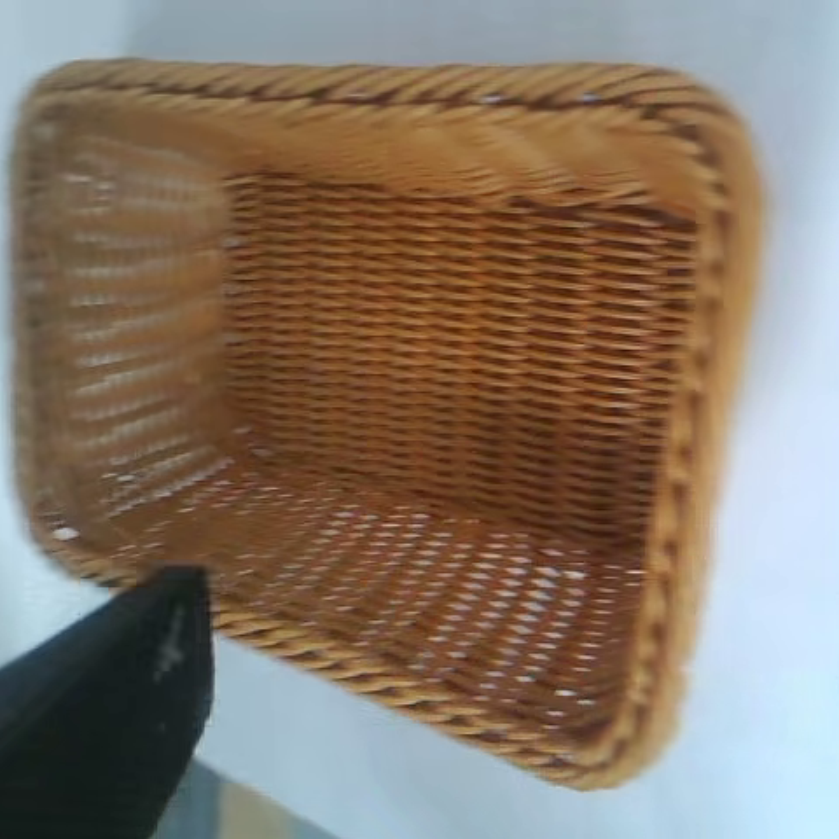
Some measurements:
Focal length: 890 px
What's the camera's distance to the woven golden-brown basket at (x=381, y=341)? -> ~35.7 cm
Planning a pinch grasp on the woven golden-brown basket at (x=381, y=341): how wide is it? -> ~18.6 cm
